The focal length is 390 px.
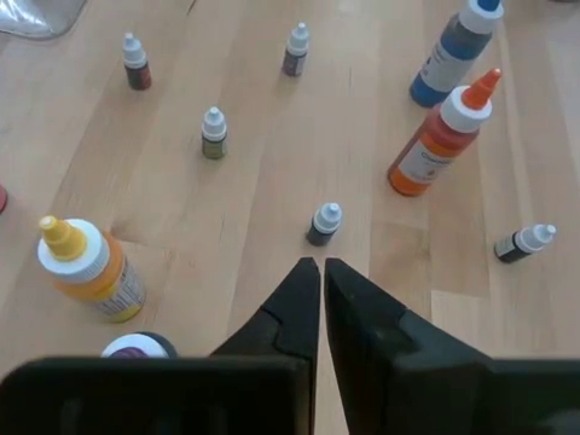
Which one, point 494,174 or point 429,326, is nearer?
point 429,326

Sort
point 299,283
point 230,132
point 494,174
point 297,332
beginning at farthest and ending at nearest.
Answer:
1. point 494,174
2. point 230,132
3. point 299,283
4. point 297,332

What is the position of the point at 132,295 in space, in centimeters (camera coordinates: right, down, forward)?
(-9.1, 4.5, 22.3)

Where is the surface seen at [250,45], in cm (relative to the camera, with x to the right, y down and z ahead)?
(-3.8, -16.3, 37.0)

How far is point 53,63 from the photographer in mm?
326

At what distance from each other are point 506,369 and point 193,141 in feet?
0.999

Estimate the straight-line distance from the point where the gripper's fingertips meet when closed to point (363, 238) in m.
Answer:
0.198

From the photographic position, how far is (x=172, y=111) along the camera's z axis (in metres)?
0.324

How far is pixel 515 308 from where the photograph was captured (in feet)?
0.970

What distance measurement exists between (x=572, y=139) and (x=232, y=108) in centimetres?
32.2

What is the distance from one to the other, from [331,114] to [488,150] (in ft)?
0.479

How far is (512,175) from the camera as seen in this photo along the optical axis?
35.1 cm

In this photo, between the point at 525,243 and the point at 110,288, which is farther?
the point at 525,243

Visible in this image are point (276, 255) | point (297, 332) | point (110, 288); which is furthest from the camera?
point (276, 255)

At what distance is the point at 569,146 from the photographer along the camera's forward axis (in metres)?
0.377

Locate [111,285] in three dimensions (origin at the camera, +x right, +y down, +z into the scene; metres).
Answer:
(-0.087, 0.033, 0.189)

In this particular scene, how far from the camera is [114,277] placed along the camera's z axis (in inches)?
7.36

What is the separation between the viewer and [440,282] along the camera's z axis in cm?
29.6

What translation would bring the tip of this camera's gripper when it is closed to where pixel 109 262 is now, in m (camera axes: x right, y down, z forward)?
(-0.092, 0.003, 0.072)

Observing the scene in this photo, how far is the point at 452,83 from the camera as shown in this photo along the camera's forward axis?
1.131ft

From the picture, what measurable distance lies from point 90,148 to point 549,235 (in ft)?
1.115

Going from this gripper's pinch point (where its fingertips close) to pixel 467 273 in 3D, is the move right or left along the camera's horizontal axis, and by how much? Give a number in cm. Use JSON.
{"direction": "right", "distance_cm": 12.7}

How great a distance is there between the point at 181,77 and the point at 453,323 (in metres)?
0.295

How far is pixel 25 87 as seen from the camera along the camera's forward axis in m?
0.311

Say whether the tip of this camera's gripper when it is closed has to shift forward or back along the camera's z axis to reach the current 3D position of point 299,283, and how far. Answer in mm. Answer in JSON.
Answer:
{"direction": "back", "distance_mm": 21}

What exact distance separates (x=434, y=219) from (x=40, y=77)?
0.344 m
